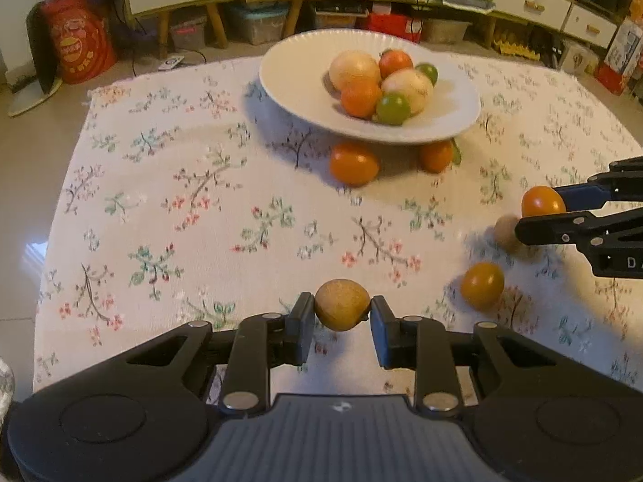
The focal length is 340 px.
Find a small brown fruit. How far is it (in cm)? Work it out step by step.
Location: (341, 303)
Edges: (342, 278), (342, 331)
Size in pixels = 331 − 278 = 53 px
True size ≈ 2.4 cm
Distance from the camera = focal length × true size / size in pixels = 340 × 2.4 / 53 = 15.4 cm
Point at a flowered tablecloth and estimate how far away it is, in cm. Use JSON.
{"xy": [170, 168], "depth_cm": 24.6}
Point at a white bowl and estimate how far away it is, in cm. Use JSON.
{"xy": [297, 96], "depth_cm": 28.3}
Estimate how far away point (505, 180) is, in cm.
27.8
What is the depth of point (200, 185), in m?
0.240
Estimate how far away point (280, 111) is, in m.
0.299
